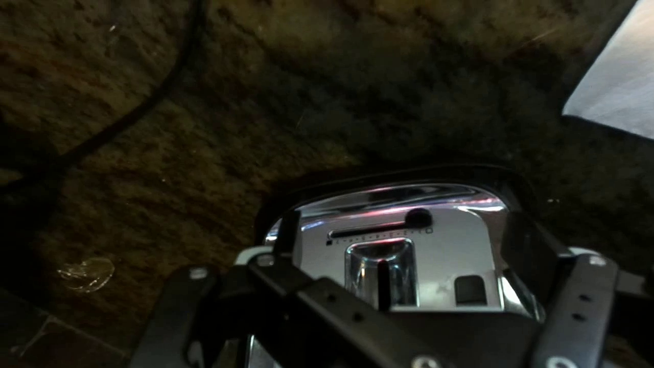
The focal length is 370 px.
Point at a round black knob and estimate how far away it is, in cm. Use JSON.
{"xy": [419, 218], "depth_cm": 19.2}
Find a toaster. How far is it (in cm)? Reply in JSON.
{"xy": [449, 240], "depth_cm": 18.0}
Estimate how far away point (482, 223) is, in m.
0.181
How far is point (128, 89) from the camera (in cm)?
21.9
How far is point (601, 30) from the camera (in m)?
0.177
